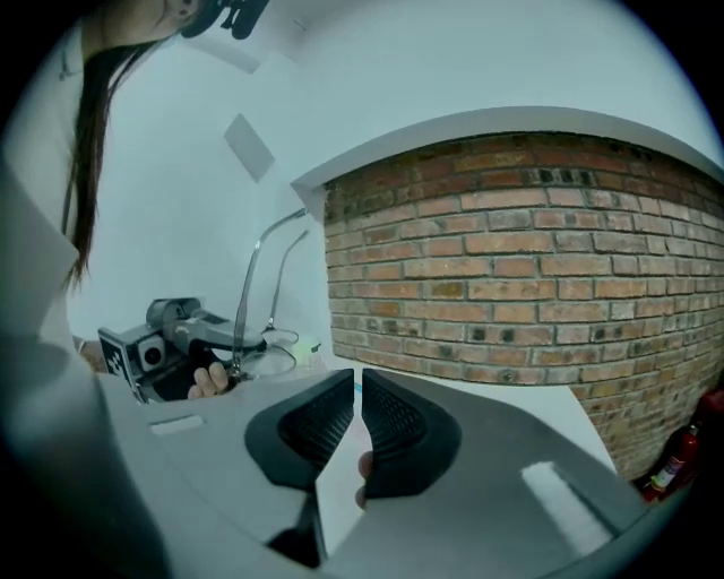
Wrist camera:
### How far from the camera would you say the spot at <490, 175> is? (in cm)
34.7 cm.

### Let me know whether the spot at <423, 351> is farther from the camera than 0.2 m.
Yes.

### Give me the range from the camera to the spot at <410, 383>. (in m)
0.081 m.

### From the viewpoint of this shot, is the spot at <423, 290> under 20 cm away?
No.

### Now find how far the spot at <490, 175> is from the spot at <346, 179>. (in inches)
18.8 in.

